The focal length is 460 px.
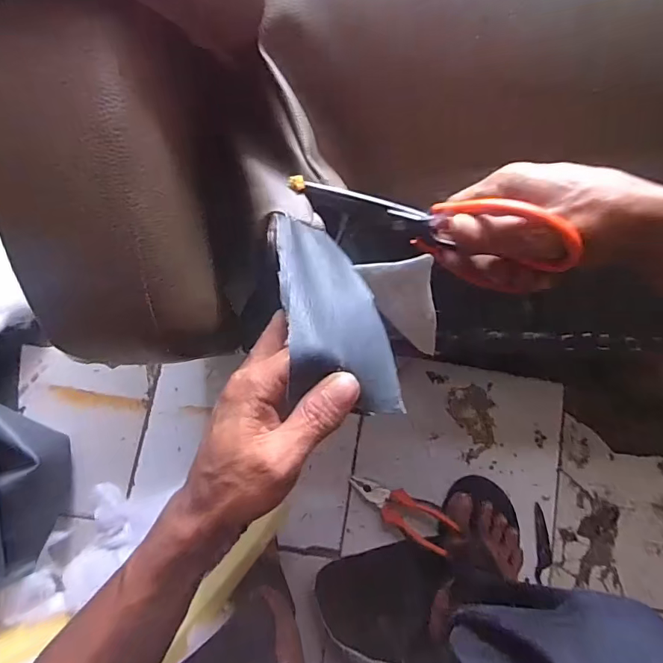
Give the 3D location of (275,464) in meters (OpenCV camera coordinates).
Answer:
(-0.029, 0.069, 0.241)

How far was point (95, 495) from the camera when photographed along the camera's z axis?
617mm

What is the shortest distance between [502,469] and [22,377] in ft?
2.260

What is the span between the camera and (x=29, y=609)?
536 mm

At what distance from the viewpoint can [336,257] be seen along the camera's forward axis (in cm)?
31.4

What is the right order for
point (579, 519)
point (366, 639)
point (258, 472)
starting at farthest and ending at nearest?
point (579, 519) > point (366, 639) > point (258, 472)

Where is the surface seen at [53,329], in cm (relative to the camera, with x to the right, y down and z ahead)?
(-16.3, -0.1, 27.1)

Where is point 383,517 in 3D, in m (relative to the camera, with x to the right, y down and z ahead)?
(0.070, 0.250, 0.622)

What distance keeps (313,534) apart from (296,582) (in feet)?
0.210

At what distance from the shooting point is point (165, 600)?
0.273 meters

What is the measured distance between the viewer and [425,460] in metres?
0.665

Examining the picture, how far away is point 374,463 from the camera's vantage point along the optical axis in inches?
25.89

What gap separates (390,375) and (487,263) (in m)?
0.121

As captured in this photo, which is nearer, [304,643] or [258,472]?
[258,472]

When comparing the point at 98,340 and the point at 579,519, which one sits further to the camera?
the point at 579,519

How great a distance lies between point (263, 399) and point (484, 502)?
1.604ft

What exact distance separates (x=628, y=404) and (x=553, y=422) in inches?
4.55

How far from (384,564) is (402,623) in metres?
0.071

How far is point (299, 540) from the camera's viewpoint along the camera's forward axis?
63.6cm

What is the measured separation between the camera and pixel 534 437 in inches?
26.81

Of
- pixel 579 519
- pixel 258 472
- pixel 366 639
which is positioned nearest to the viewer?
pixel 258 472

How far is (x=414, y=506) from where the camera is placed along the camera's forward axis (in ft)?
2.046
